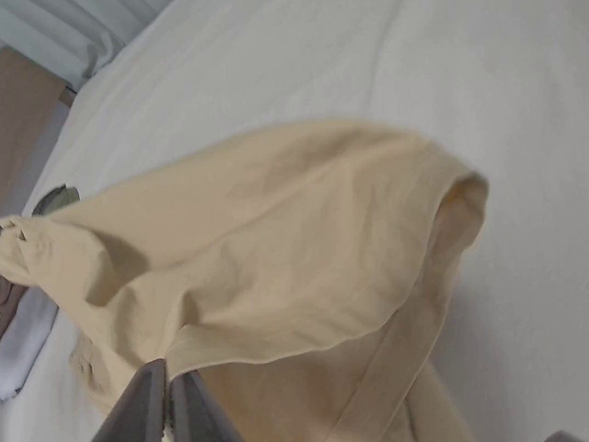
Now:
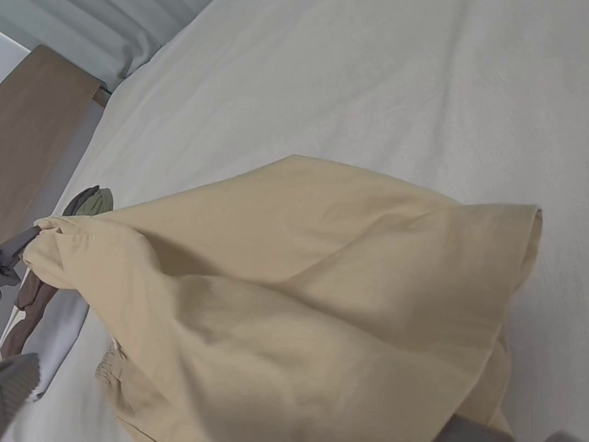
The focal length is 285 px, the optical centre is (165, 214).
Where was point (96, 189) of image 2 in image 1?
[62, 188]
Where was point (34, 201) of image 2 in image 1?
[4, 203]
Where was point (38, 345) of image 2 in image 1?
[14, 343]
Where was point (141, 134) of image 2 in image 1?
[105, 132]
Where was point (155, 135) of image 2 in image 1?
[117, 133]
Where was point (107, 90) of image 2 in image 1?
[72, 90]
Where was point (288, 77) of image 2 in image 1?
[236, 75]
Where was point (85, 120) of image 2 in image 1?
[51, 120]
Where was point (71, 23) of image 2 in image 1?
[35, 24]
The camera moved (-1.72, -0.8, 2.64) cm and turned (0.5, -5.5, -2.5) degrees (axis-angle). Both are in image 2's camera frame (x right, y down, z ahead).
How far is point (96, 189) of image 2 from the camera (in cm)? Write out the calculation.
Match in image 1: (62, 188)
Lens distortion: small
With the camera's turn undone = (62, 188) rotated by (-0.5, 5.5, 2.5) degrees = (93, 187)
Shift in x = 93 - 96 = -3 px, too small to triangulate
Depth ≈ 67.4 cm
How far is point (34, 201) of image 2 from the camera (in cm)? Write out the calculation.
Match in image 1: (4, 203)
Lens distortion: too large to triangulate
Depth ≈ 108.9 cm
